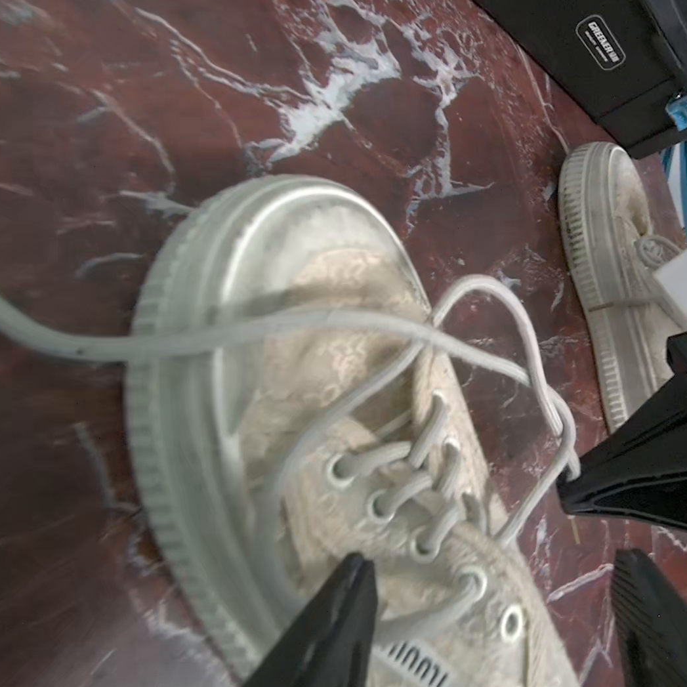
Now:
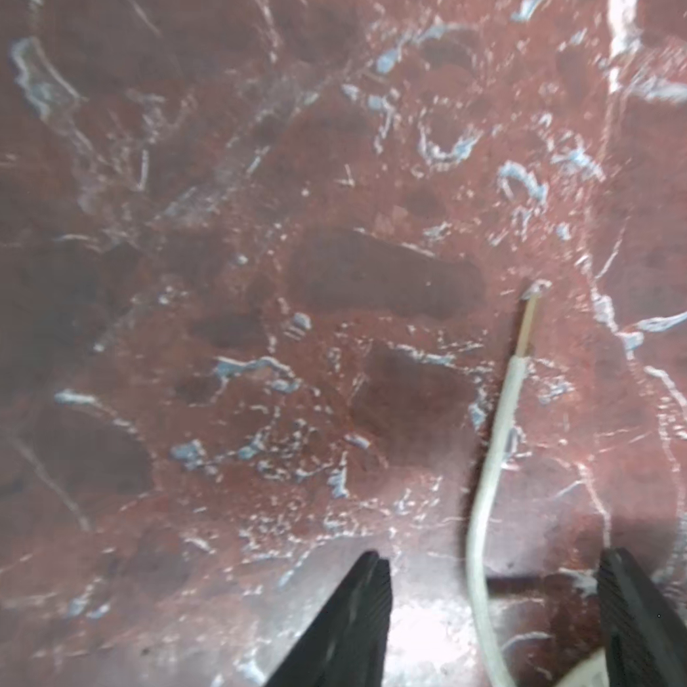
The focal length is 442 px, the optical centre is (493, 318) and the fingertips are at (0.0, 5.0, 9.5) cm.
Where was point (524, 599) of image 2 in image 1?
[86, 222]
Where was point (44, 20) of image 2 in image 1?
out of view
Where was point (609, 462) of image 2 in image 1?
[134, 93]
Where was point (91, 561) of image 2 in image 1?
out of view
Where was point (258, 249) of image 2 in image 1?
out of view
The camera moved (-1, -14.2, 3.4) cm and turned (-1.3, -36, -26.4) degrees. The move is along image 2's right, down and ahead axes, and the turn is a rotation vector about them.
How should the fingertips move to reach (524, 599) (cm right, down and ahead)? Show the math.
In image 1: (86, 222)
Lens distortion: small
With the camera's turn undone = (86, 222) rotated by (1.3, 36, 26.4) degrees = (495, 159)
Shift in y = 159 - 599 = -440 px
Pixels from centre = 159 - 318 = -159 px
Depth = (focal length × move down - pixels from centre × move ahead) / shift = (442 × (-14.2) - (-159) × 3.4) / (-440) = (-6276.4 - (-540.6)) / (-440) = -5735.8 / (-440) = 13.0 cm
Right of the camera ≈ 0.9 cm
Down from the camera ≈ 7.7 cm
From the fingertips = (right, down, depth) - fingertips = (0.9, 7.7, 13.0) - (0.0, 5.0, 9.5) = (0.9, 2.7, 3.5) cm
Between the fingers? no
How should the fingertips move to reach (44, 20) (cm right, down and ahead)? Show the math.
In image 1: out of view, so can't triangulate
Depth by eye ≈ 10.2 cm
Right of the camera ≈ -10.4 cm
Down from the camera ≈ -6.5 cm
From the fingertips = (right, down, depth) - fingertips = (-10.4, -6.5, 10.2) - (0.0, 5.0, 9.5) = (-10.4, -11.5, 0.7) cm
Between the fingers? no
